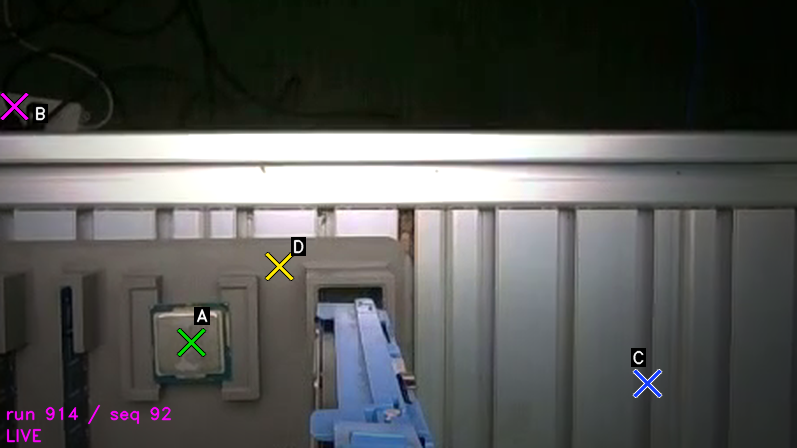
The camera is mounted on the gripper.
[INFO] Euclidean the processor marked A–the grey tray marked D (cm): 5.5
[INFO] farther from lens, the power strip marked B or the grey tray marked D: power strip
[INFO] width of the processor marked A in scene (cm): 3.6
